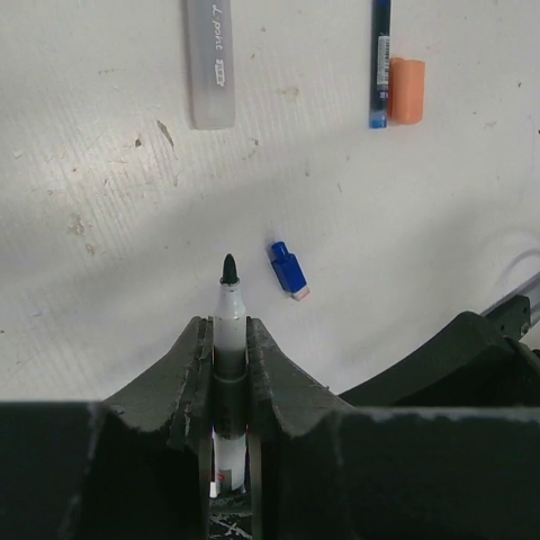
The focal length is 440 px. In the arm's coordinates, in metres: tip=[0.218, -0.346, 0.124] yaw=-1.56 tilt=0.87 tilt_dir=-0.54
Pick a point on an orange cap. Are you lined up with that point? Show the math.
Orange cap: pixel (406, 72)
Spot straight below the gripper: (129, 279)
Gap right in the picture ≈ 0.185 m
Gap up in the picture ≈ 0.128 m
Picture right, in the arm's axes = (cos(yaw), sin(yaw)) = (cos(-1.56), sin(-1.56)) = (0.011, -1.000)
Picture up, in the arm's axes = (-sin(yaw), cos(yaw)) = (1.000, 0.011)
Move = gap right * picture right + gap up * picture up = 0.185 * (0.011, -1.000) + 0.128 * (1.000, 0.011) = (0.130, -0.184) m
Target = tip + move = (0.218, -0.346) + (0.130, -0.184) = (0.348, -0.530) m
Length of the move = sqrt(0.130^2 + (-0.184)^2) = 0.225 m
Lined up (within 0.02 m)? 0.225 >= 0.02, so no
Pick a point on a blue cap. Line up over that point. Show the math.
Blue cap: pixel (287, 267)
Spot straight below the gripper: (129, 279)
Gap right in the picture ≈ 0.097 m
Gap up in the picture ≈ 0.002 m
Picture right, in the arm's axes = (cos(yaw), sin(yaw)) = (cos(-1.56), sin(-1.56)) = (0.011, -1.000)
Picture up, in the arm's axes = (-sin(yaw), cos(yaw)) = (1.000, 0.011)
Move = gap right * picture right + gap up * picture up = 0.097 * (0.011, -1.000) + 0.002 * (1.000, 0.011) = (0.003, -0.097) m
Target = tip + move = (0.218, -0.346) + (0.003, -0.097) = (0.221, -0.443) m
Length of the move = sqrt(0.003^2 + (-0.097)^2) = 0.097 m
Lined up before the move (within 0.02 m)? 0.097 >= 0.02, so no
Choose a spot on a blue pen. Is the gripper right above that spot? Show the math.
Blue pen: pixel (379, 51)
Spot straight below the gripper: (129, 279)
Gap right in the picture ≈ 0.169 m
Gap up in the picture ≈ 0.141 m
Picture right, in the arm's axes = (cos(yaw), sin(yaw)) = (cos(-1.56), sin(-1.56)) = (0.011, -1.000)
Picture up, in the arm's axes = (-sin(yaw), cos(yaw)) = (1.000, 0.011)
Move = gap right * picture right + gap up * picture up = 0.169 * (0.011, -1.000) + 0.141 * (1.000, 0.011) = (0.143, -0.167) m
Target = tip + move = (0.218, -0.346) + (0.143, -0.167) = (0.361, -0.513) m
Length of the move = sqrt(0.143^2 + (-0.167)^2) = 0.220 m
Lined up (within 0.02 m)? 0.220 >= 0.02, so no
